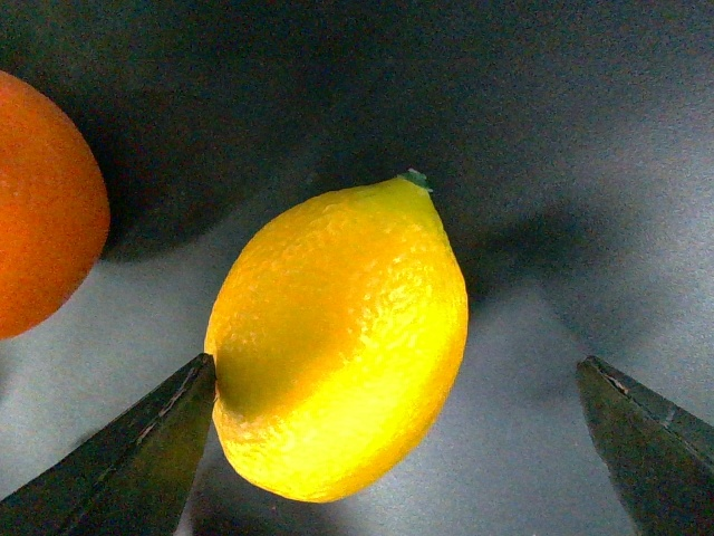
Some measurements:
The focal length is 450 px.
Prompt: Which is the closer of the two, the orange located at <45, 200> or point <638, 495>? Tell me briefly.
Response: Looking at the orange located at <45, 200> and point <638, 495>, the camera sits closer to point <638, 495>.

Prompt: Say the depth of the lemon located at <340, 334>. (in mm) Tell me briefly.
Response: Relative to the camera, the lemon located at <340, 334> sits at a depth of 87 millimetres.

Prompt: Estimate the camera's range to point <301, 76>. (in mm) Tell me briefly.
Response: In camera coordinates, point <301, 76> has a depth of 143 millimetres.

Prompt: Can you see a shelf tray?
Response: Nope.

